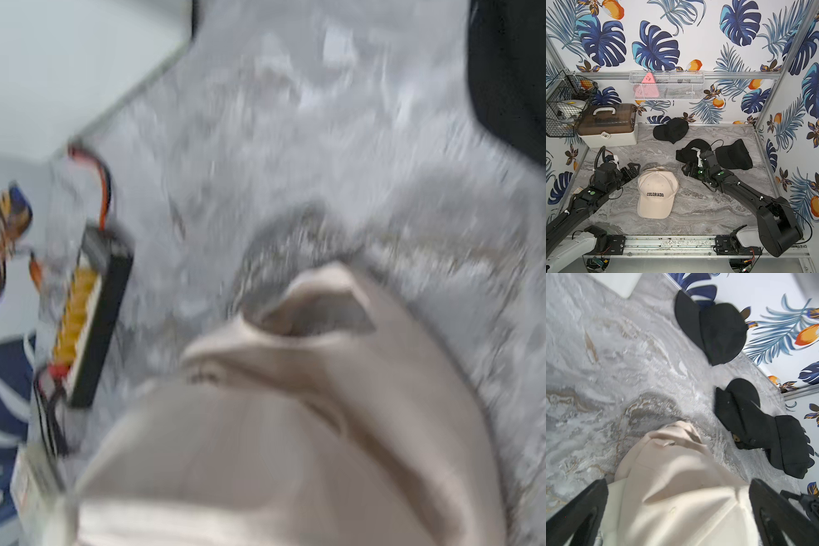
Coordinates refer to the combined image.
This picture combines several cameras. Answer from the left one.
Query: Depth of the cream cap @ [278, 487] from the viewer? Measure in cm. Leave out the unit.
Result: 19.4
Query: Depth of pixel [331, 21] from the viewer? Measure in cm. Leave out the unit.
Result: 34.0
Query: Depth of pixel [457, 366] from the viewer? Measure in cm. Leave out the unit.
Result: 23.0
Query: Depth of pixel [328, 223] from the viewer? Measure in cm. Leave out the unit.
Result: 31.7
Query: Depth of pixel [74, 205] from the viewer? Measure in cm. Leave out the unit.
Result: 63.0
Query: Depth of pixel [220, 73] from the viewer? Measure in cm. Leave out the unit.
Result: 43.6
